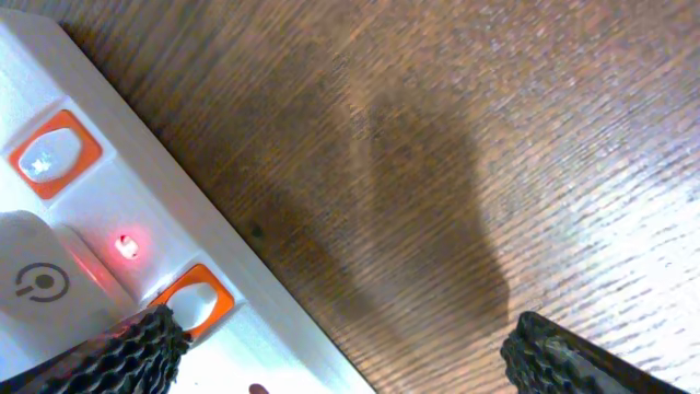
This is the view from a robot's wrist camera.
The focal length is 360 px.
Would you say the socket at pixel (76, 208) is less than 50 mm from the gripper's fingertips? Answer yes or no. No.
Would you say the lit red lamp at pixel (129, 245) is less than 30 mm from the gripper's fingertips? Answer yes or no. No.
